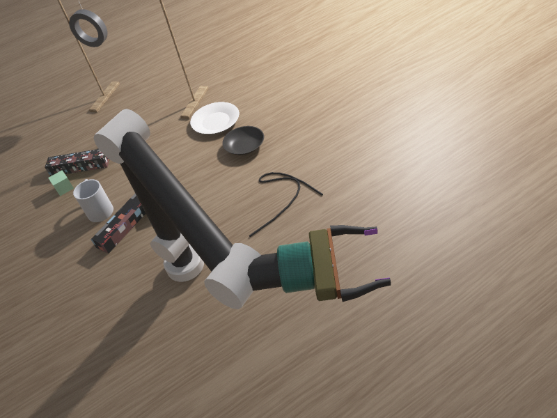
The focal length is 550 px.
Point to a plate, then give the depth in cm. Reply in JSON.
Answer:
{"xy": [214, 118], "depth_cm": 170.3}

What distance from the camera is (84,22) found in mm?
2305

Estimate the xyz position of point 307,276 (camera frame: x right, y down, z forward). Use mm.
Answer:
(43, 101, 815)

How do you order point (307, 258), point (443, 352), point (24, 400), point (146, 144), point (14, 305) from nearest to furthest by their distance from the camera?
point (307, 258) < point (146, 144) < point (443, 352) < point (24, 400) < point (14, 305)

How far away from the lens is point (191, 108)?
174.4 centimetres

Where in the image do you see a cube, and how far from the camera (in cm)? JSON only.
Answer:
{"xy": [60, 182], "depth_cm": 155.7}

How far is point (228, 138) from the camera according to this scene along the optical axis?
160.4cm

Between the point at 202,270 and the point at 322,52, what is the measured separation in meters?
0.930

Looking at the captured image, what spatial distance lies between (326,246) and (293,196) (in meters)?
0.579

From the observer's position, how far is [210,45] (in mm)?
2010

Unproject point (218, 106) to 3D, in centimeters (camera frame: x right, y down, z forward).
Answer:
(-18.9, -32.2, 172.6)

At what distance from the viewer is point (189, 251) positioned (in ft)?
4.184

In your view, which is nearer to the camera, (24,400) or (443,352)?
(443,352)

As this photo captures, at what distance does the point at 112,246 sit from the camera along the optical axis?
140.0 centimetres

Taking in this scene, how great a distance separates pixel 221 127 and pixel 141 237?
17.46 inches

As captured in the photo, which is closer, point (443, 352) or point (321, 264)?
point (321, 264)

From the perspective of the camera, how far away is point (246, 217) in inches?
55.24

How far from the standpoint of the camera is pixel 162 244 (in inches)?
47.42

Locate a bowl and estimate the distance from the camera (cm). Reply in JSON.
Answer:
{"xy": [243, 140], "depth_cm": 160.7}

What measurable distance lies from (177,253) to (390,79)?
892 millimetres
